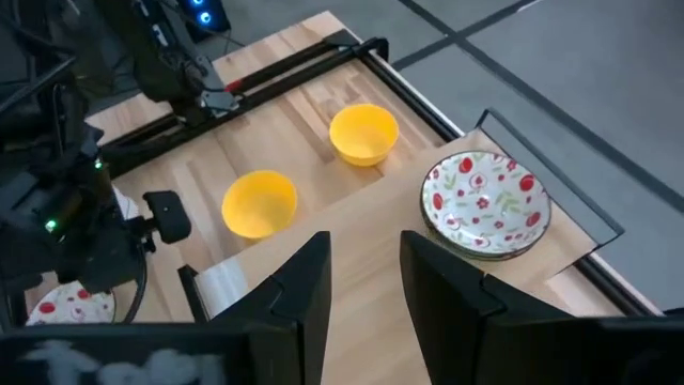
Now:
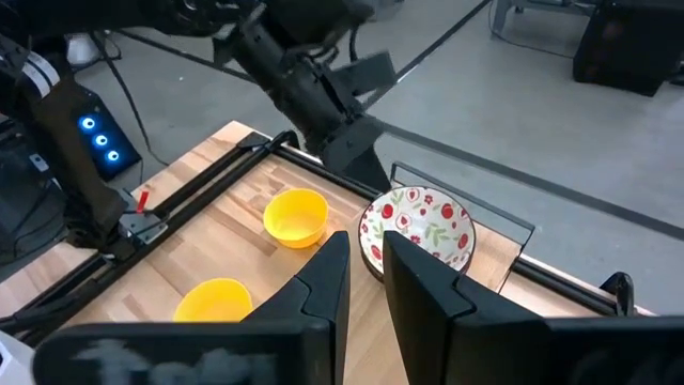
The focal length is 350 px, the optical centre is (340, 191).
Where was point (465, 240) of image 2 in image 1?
[536, 219]
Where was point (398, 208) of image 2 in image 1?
[477, 165]
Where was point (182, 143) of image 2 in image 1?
[272, 22]
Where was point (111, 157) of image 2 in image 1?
[203, 19]
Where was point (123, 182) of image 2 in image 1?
[210, 47]
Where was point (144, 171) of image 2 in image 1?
[230, 42]
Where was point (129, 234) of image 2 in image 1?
[203, 104]
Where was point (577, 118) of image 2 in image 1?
out of view
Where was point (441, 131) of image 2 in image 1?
[548, 81]
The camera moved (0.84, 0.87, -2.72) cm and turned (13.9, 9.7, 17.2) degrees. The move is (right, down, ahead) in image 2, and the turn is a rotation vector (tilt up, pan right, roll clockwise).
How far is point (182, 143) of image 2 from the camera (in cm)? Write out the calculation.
Match in image 1: (272, 22)
Lens distortion: small
Corrected for the turn = (272, 22) rotated by (-13.9, -9.7, -17.2) degrees = (181, 145)
Shift in y = 145 - 143 = 2 px, too small to triangulate
Depth ~ 237.5 cm
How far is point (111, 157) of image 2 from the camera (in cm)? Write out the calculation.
Match in image 1: (203, 19)
Lens distortion: small
Corrected for the turn = (203, 19) rotated by (-13.9, -9.7, -17.2) degrees = (108, 159)
Shift in x = 108 - 111 = -3 px, too small to triangulate
Depth ~ 205.0 cm
